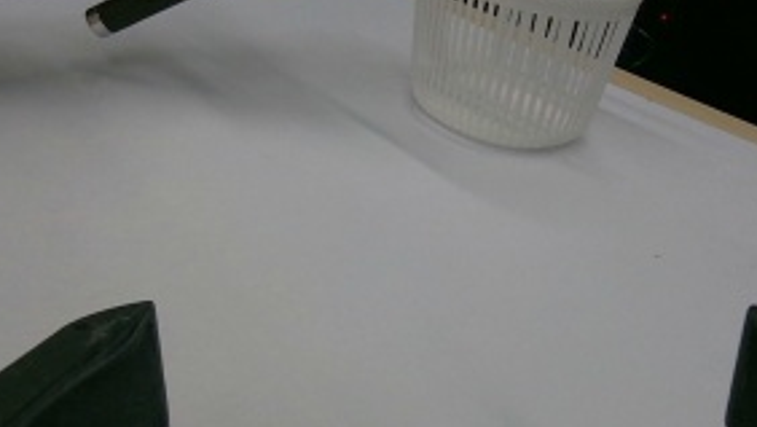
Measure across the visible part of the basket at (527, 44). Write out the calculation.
True span ≈ 12.5 cm
Edge pixels: (412, 57), (616, 57)
Span in the image = 616 - 412 = 204 px
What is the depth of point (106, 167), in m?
0.306
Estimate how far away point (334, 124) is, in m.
0.370
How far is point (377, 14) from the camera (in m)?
0.549
